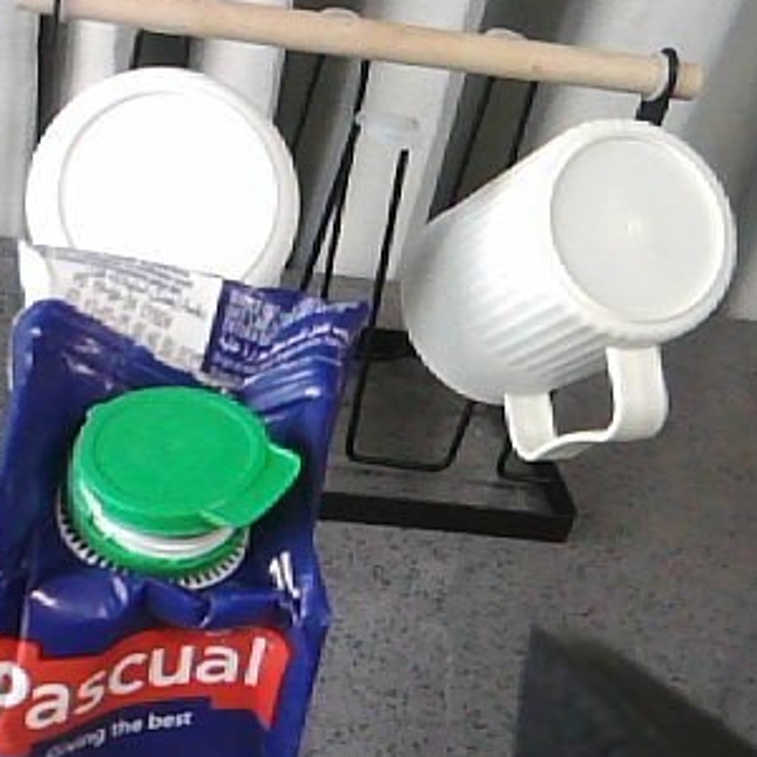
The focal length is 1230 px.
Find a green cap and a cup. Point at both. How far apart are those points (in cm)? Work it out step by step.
Green cap: pixel (180, 468), depth ≈ 18.7 cm
Cup: pixel (594, 253), depth ≈ 39.2 cm
Gap across the image ≈ 13.9 cm
Depth gap = 39.2 − 18.7 = 20.5 cm
Straight-line distance = √(gap across the image² + depth gap²) = √(13.9² + 20.5²) = 24.8 cm
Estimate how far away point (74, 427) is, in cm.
19.7
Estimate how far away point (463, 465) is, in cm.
51.9
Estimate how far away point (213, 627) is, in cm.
19.0
